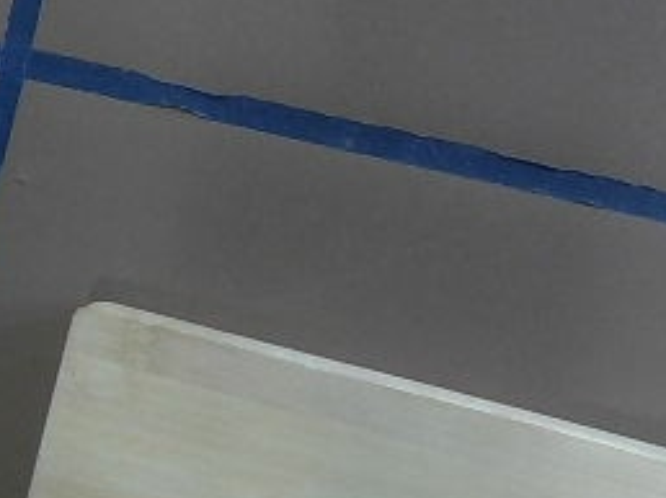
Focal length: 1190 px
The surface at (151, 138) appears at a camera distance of 393 mm.
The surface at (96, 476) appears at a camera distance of 384 mm.
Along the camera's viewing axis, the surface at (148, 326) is 382 mm out.
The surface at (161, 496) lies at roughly 380 mm from the camera.
